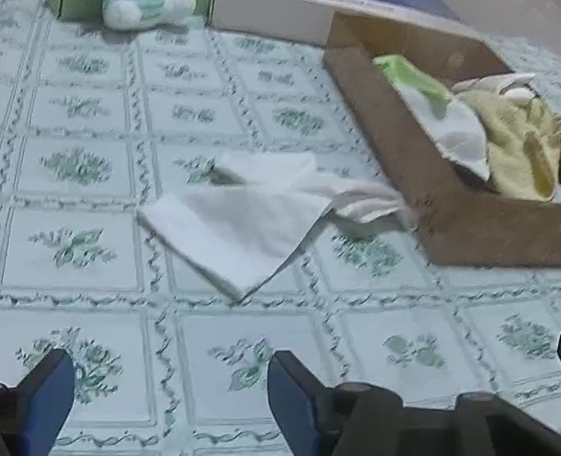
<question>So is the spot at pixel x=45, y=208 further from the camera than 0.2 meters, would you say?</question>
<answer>Yes</answer>
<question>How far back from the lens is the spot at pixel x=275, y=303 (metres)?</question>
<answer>0.339 meters or so.</answer>
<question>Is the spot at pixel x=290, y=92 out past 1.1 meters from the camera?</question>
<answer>No</answer>
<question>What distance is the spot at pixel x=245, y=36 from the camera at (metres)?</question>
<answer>0.655 meters or so.</answer>
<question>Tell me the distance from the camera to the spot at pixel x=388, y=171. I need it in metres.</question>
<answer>That's 0.486 meters.</answer>
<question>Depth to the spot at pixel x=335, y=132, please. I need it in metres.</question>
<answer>Estimated at 0.518 meters.</answer>
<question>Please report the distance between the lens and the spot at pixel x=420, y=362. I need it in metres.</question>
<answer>The camera is 0.332 meters from the spot at pixel x=420, y=362.</answer>
